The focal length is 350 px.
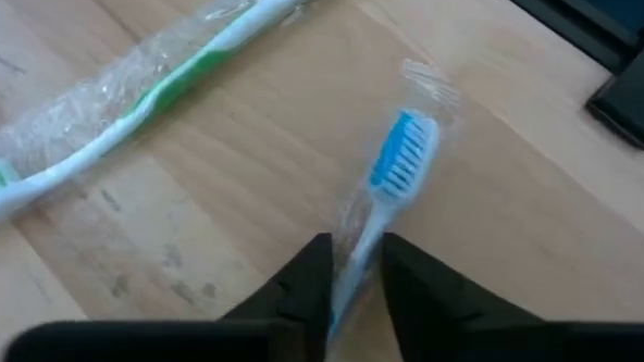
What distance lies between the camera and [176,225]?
0.106 meters

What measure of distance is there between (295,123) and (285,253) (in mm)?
41

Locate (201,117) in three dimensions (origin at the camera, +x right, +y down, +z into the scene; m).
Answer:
(-0.039, -0.020, 0.113)

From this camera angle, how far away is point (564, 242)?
10.6 centimetres

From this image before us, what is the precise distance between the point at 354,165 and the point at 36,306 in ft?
0.334

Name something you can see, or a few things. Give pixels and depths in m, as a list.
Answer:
- green-handled wrapped toothbrush [134, 94]: 0.114 m

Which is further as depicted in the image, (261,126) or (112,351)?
(261,126)

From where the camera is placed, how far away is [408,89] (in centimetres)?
11.6

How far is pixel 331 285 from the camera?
9.2 centimetres

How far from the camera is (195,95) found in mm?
115

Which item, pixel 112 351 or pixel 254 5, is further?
pixel 254 5

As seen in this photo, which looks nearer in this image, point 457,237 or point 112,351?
point 112,351

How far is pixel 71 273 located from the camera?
0.336ft

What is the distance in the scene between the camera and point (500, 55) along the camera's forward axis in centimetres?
11.9

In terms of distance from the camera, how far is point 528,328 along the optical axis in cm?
4.1

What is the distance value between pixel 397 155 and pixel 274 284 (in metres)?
0.048

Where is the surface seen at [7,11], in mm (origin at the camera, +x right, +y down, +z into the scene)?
(-108, -58, 120)

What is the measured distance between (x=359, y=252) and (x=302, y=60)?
0.066m
